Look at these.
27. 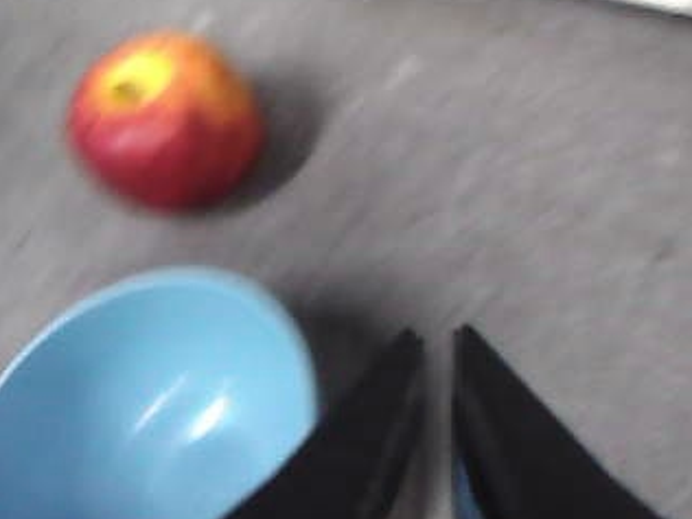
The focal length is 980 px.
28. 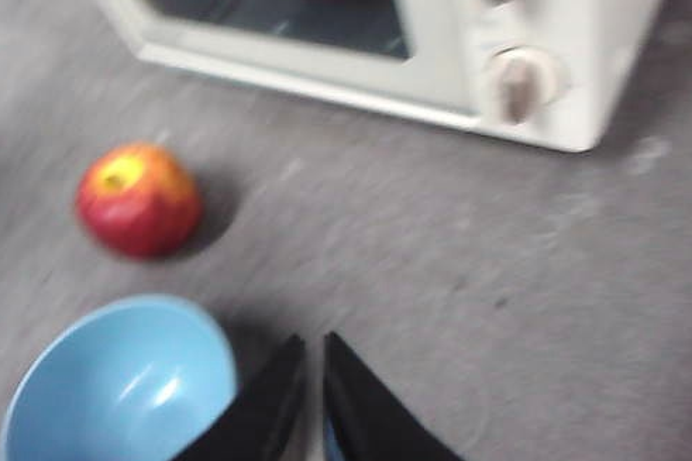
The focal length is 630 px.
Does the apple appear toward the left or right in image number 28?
Left

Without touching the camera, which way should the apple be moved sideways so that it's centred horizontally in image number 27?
Right

